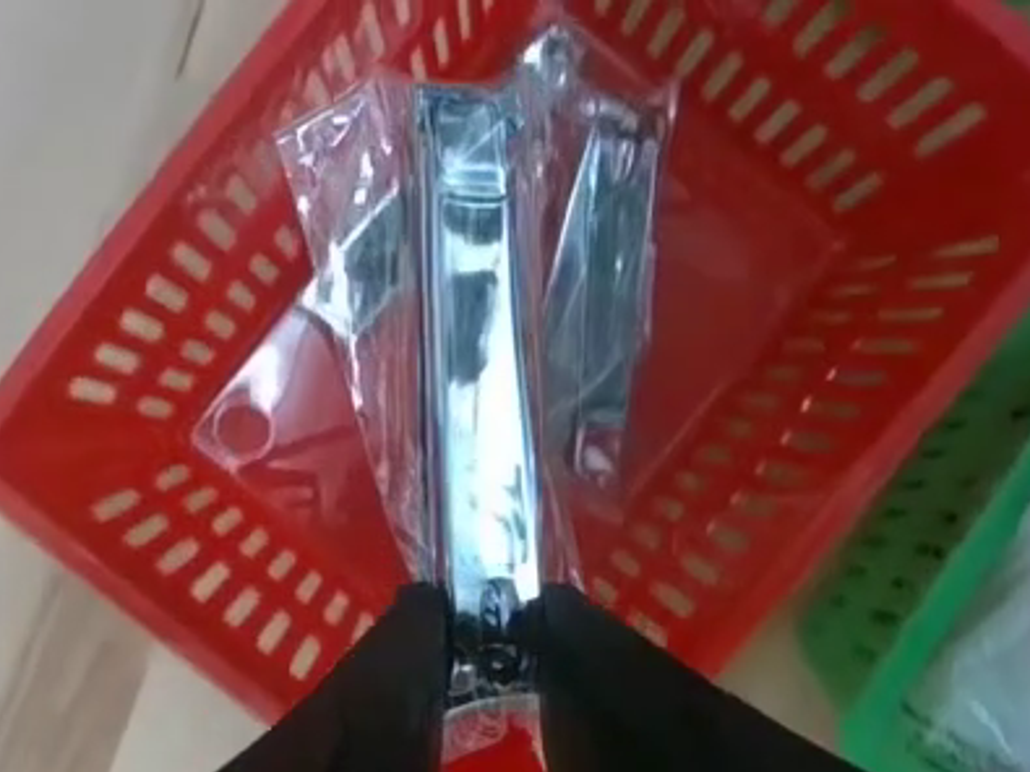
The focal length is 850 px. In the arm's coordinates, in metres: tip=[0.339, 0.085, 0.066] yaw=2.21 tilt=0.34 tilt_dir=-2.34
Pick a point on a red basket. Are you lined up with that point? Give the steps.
Red basket: pixel (900, 170)
Going straight down, the gripper lands at: (500, 624)
Gap right in the image ≈ 0.075 m
Gap up in the image ≈ 0.075 m
Image right, in the arm's axes = (cos(yaw), sin(yaw)) = (cos(2.21), sin(2.21)) = (-0.597, 0.803)
Image up, in the arm's axes = (-sin(yaw), cos(yaw)) = (-0.803, -0.597)
Move = gap right × image right + gap up × image up = 0.075 × (-0.597, 0.803) + 0.075 × (-0.803, -0.597) = (-0.105, 0.015) m
Target = tip + move = (0.339, 0.085) + (-0.105, 0.015) = (0.234, 0.100) m
Length of the move = √((-0.105)² + 0.015²) = 0.106 m
Lined up (within 0.02 m)? 0.106 ≥ 0.02, so no
